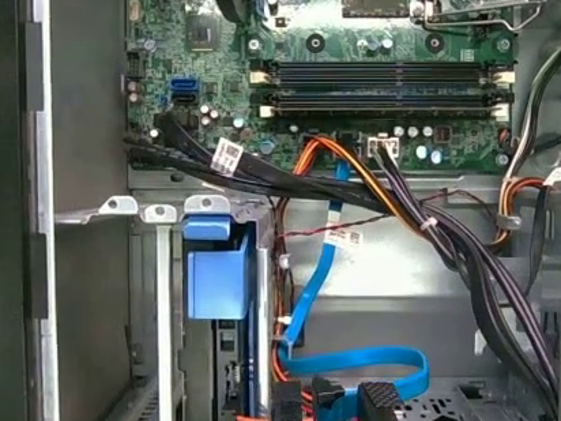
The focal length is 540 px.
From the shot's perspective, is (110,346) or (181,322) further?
(110,346)

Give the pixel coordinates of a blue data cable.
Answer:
(365, 357)

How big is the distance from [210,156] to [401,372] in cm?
20.3

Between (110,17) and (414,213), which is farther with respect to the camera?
(110,17)

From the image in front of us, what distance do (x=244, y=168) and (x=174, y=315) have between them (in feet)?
0.298

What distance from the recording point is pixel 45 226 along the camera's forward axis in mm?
202

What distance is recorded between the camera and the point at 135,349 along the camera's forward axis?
0.370 metres

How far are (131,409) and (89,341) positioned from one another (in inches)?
1.98

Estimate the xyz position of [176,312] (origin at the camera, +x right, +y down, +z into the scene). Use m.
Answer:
(-0.042, 0.041, 0.219)

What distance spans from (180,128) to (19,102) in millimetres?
105

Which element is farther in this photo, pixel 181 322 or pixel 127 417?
pixel 127 417

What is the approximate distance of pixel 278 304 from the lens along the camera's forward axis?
0.958 feet

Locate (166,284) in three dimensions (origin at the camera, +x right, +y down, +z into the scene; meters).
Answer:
(-0.044, 0.029, 0.213)

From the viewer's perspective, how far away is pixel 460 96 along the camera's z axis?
0.329 m

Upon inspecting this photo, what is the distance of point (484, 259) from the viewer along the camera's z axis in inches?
11.00

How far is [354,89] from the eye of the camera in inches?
13.27

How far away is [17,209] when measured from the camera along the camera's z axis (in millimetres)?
195

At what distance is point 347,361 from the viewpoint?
0.254 metres
